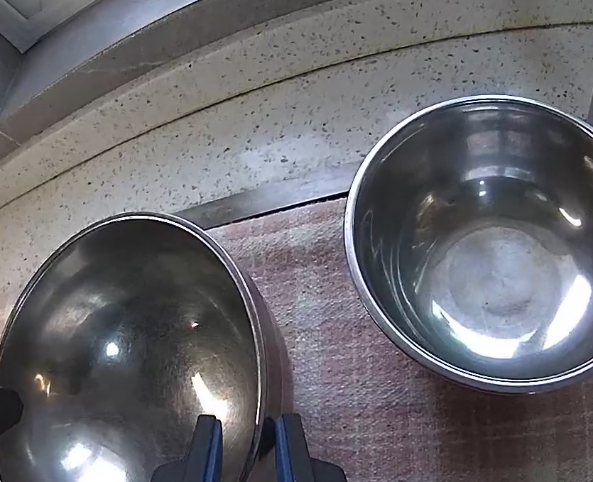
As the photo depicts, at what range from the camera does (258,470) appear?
0.116 metres

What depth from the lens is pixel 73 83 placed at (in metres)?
0.309

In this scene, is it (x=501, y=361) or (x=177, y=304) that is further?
(x=177, y=304)

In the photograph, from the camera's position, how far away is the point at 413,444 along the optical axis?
0.159 meters

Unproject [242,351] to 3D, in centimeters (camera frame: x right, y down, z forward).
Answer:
(-2.1, 4.3, 16.6)

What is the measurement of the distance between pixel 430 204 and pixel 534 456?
0.357 feet

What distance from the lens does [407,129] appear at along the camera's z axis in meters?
0.161

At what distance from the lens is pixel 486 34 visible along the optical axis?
0.278 m

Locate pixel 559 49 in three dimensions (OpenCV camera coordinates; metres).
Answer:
(0.190, -0.145, 0.253)

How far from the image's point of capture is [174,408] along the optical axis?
0.173 meters

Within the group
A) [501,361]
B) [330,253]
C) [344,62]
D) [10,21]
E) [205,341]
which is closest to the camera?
[501,361]

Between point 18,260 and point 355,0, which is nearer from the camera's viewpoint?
point 355,0

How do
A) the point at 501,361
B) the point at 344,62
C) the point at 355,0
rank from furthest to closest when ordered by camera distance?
the point at 344,62 > the point at 355,0 > the point at 501,361

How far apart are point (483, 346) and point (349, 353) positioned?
0.193 feet

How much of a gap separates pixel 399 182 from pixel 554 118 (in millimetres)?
68

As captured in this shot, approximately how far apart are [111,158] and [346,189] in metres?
0.224

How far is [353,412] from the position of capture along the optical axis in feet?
0.566

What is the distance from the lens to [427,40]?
0.942 feet

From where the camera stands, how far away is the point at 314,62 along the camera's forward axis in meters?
0.307

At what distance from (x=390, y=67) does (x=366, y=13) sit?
4.3cm

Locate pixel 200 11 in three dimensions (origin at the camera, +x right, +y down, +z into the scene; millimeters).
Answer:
(-61, -163, 272)

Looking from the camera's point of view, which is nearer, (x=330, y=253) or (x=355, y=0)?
(x=330, y=253)

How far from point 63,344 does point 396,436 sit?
0.517 feet
